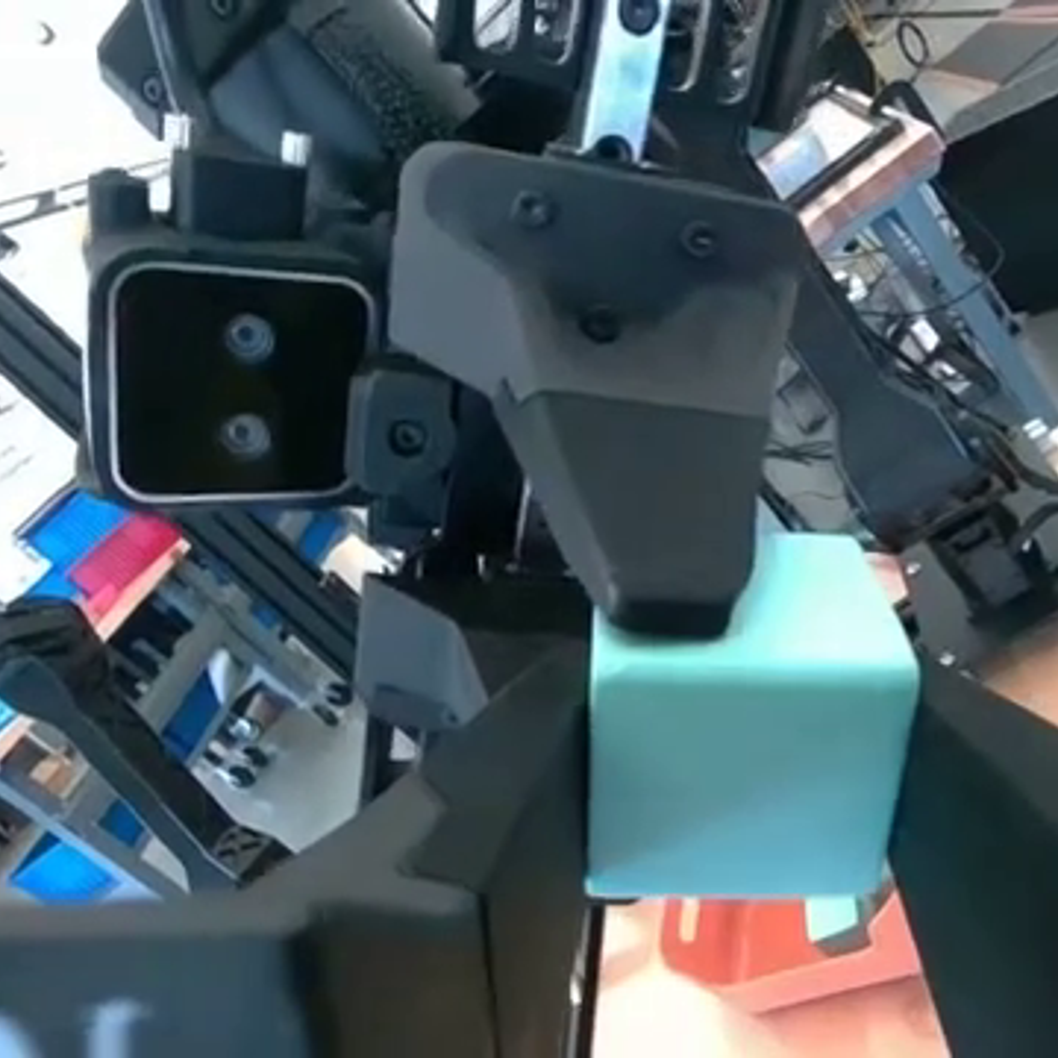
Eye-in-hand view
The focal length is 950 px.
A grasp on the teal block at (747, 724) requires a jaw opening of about 0.030 m.
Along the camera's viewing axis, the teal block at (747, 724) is 0.088 m out.
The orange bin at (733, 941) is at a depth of 0.536 m.
